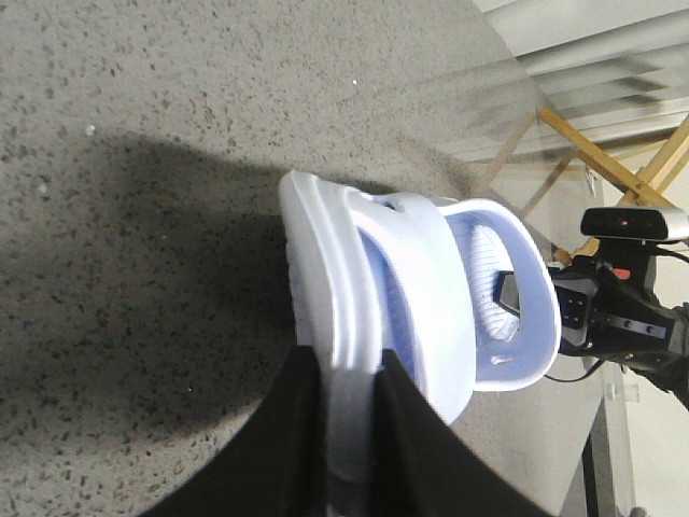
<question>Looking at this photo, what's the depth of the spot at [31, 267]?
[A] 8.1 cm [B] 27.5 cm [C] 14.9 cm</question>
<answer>[C] 14.9 cm</answer>
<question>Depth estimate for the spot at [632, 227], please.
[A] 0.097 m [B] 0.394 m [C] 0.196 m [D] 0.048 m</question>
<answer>[B] 0.394 m</answer>
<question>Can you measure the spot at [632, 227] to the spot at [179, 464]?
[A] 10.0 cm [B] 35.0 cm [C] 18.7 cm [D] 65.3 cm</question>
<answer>[B] 35.0 cm</answer>
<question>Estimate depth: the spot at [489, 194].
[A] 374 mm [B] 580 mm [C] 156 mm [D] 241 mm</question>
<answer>[B] 580 mm</answer>
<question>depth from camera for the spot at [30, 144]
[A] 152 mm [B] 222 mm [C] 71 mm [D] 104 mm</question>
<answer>[A] 152 mm</answer>
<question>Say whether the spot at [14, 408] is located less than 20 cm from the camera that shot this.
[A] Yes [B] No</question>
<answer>[A] Yes</answer>
